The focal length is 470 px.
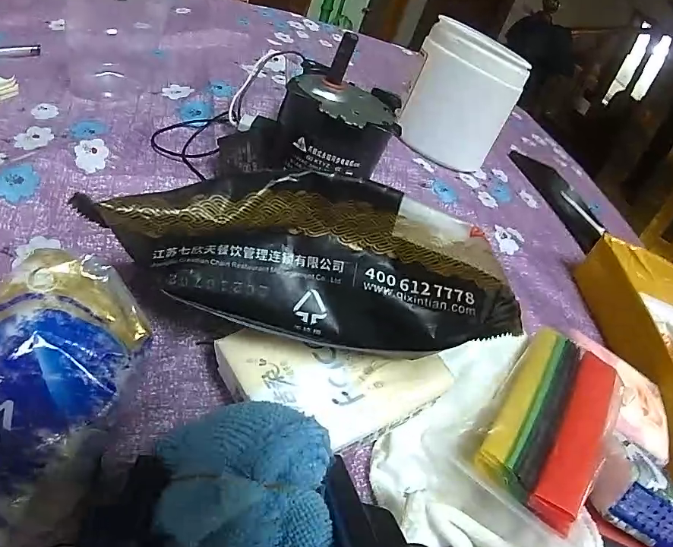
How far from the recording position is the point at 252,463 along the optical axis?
0.089 meters

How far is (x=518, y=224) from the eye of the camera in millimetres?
341

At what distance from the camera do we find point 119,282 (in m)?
0.122

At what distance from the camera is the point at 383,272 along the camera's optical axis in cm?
13.1

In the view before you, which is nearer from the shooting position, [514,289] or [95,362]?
[95,362]

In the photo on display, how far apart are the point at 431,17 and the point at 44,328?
16.710 ft

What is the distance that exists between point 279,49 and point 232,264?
373 millimetres

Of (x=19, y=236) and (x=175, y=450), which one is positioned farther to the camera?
(x=19, y=236)

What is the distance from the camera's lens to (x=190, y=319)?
158 mm

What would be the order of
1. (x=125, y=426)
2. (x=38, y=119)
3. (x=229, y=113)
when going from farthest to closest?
(x=229, y=113)
(x=38, y=119)
(x=125, y=426)

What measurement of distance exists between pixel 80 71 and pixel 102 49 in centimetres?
2.4

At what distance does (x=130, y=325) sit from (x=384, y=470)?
0.086 meters

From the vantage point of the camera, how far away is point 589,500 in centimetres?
14.6

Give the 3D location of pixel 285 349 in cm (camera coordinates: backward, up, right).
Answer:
(-14.0, -2.3, -1.5)

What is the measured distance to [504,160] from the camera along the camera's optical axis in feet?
1.464

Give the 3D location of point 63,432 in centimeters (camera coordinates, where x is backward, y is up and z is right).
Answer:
(-8.8, -3.5, -6.1)

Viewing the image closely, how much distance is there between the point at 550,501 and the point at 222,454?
0.333 ft

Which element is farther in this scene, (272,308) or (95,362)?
(272,308)

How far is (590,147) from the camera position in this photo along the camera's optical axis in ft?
8.505

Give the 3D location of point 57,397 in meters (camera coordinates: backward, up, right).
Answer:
(-0.092, -0.028, -0.064)

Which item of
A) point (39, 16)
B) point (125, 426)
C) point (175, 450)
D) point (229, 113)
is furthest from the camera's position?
point (39, 16)

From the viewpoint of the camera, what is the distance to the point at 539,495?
12.3 cm

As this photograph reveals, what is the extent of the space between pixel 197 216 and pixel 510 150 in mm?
457
